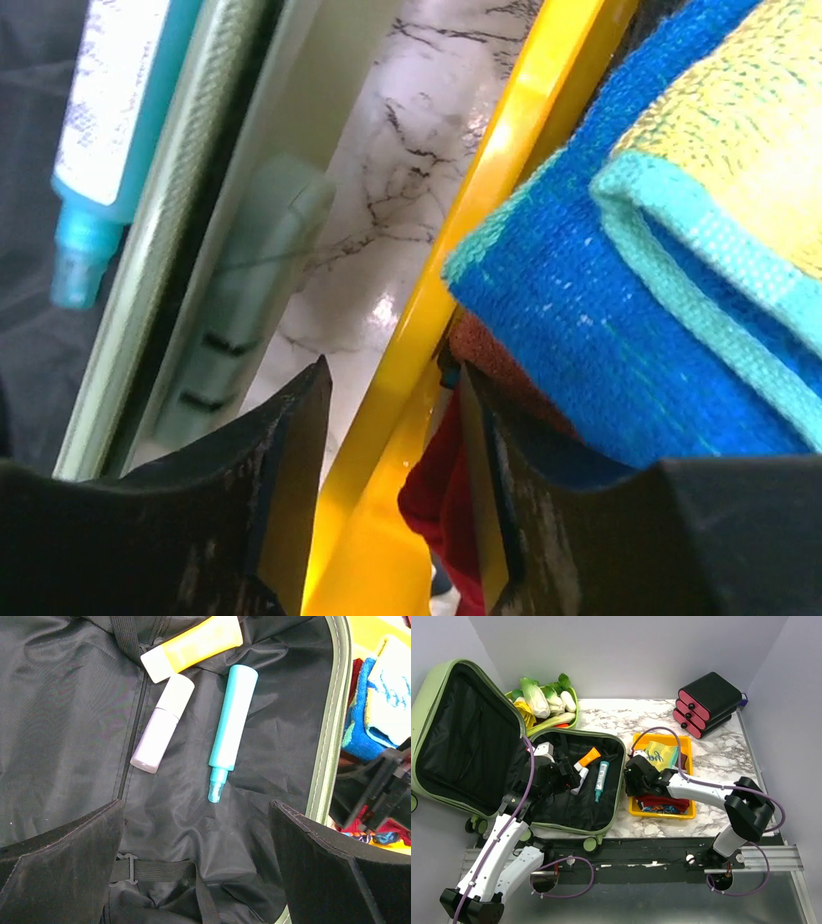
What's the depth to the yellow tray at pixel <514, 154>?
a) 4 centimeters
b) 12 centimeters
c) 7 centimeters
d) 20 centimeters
b
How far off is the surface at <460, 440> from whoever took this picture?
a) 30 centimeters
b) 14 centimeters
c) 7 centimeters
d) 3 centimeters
b
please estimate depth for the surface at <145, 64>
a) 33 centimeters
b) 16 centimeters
b
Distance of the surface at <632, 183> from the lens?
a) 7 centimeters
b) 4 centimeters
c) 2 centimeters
a
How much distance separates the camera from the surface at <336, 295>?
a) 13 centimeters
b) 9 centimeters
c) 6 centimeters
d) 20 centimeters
d
